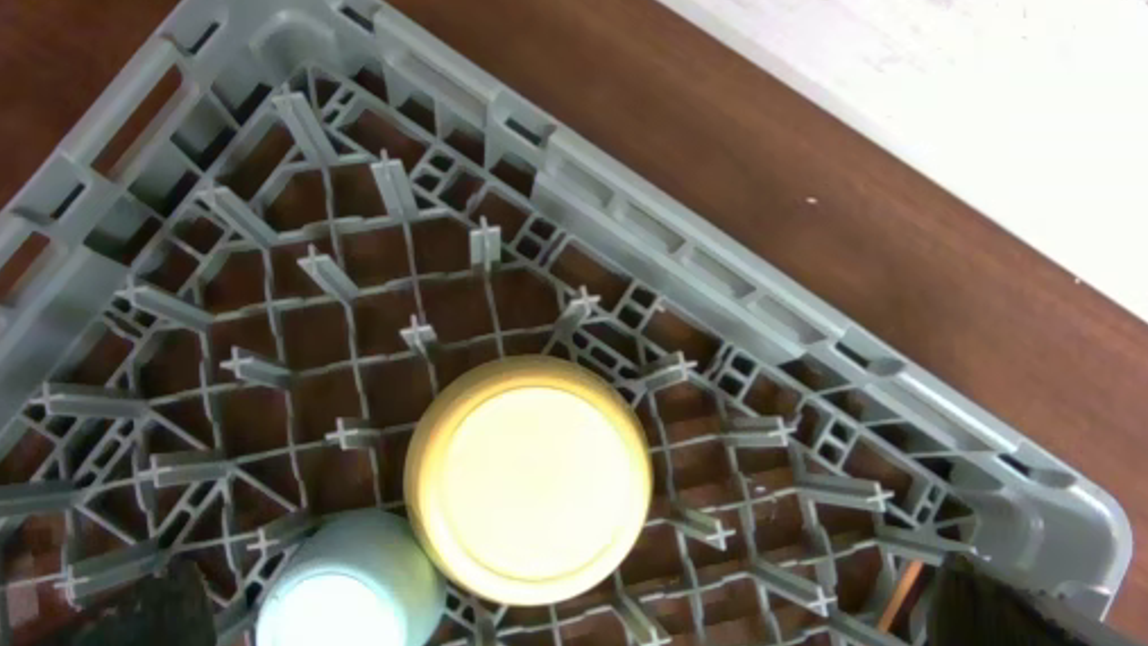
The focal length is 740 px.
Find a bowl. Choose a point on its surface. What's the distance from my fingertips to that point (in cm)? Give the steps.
Where the fingertips would meet: pixel (569, 597), depth ≈ 9.5 cm
Bowl: pixel (526, 479), depth ≈ 31.2 cm
Forward = object depth − fingertip depth = 31.2 − 9.5 = 21.7 cm
Right of the fingertips ≈ -2.0 cm
Down from the fingertips ≈ 2.6 cm
Distance = √(forward² + right² + down²) = √(21.7² + (-2.0)² + 2.6²) = 21.9 cm
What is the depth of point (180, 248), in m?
0.391
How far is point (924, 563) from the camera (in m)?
0.417
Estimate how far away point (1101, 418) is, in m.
0.450
